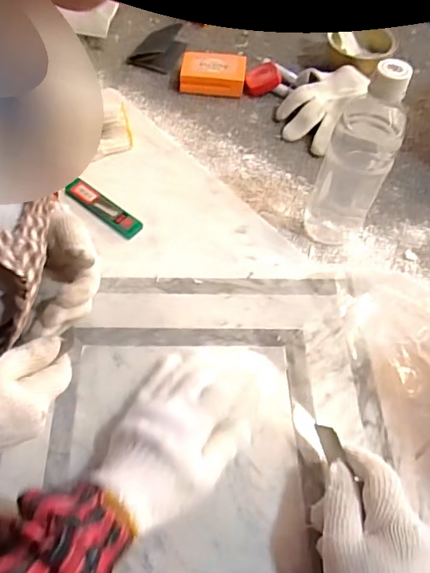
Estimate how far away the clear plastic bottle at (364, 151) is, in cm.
51.0
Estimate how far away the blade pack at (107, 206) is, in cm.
58.8
